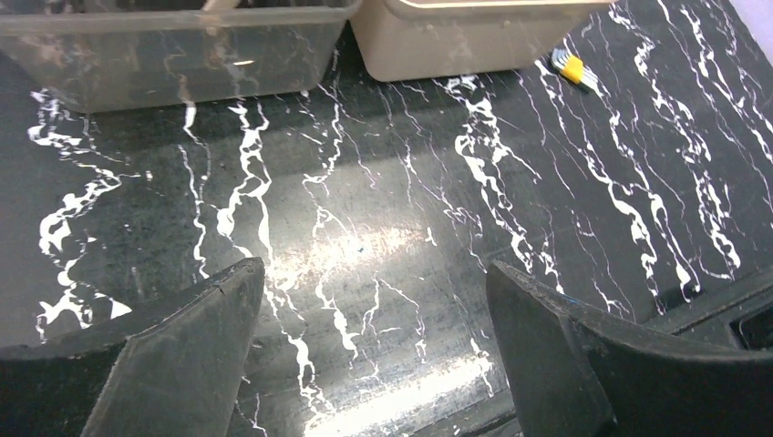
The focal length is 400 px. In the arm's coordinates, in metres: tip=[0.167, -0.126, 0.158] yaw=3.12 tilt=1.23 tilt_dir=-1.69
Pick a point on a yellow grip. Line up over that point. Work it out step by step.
Yellow grip: pixel (572, 70)
Where the gripper would land: (321, 312)
Error right in the image ≈ 0.260 m
Error up in the image ≈ 0.266 m
Image right, in the arm's axes = (cos(yaw), sin(yaw)) = (cos(3.12), sin(3.12)) = (-1.000, 0.022)
Image up, in the arm's axes = (-sin(yaw), cos(yaw)) = (-0.022, -1.000)
Move = error right × image right + error up × image up = 0.260 × (-1.000, 0.022) + 0.266 × (-0.022, -1.000) = (-0.266, -0.260) m
Goal = tip + move = (0.167, -0.126) + (-0.266, -0.260) = (-0.099, -0.386) m
Length of the move = √((-0.266)² + (-0.260)²) = 0.372 m
Already lined up (within 0.02 m)? 0.372 ≥ 0.02, so no
